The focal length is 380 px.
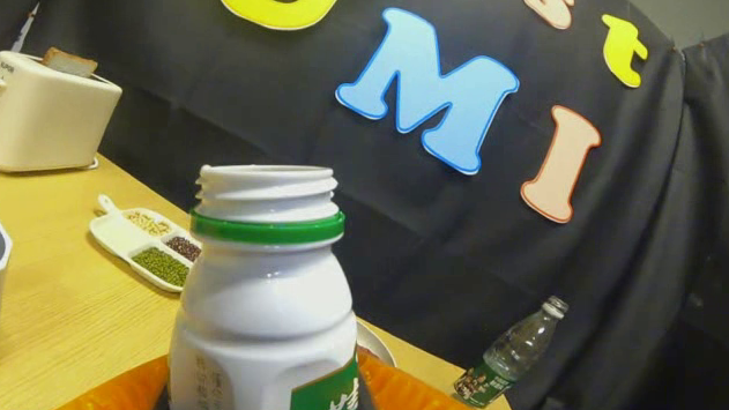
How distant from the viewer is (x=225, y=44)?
0.750 m

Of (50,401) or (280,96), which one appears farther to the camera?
(280,96)

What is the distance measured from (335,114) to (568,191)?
59.1cm

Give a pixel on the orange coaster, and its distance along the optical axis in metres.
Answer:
(110,405), 0.080 metres

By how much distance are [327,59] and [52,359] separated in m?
0.782

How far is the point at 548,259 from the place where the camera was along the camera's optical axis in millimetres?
833

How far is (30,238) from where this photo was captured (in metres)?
0.286

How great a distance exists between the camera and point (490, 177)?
810 millimetres

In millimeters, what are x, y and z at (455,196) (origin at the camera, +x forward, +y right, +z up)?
(808, 200, 20)

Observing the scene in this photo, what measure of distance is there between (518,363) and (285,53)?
78.1cm

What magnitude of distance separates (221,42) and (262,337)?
86.6 cm

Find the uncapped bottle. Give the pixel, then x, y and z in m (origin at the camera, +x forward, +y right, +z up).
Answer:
(263, 353), at (0.079, -0.022, -0.040)

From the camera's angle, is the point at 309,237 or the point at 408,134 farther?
the point at 408,134

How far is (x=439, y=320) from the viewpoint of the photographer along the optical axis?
0.829 m

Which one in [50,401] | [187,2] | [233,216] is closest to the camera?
[233,216]

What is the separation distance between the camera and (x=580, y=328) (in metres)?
0.789

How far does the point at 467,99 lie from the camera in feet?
2.597

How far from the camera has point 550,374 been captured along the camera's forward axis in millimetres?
770

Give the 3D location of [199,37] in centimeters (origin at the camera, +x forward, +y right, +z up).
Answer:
(74.4, -36.2, 45.8)
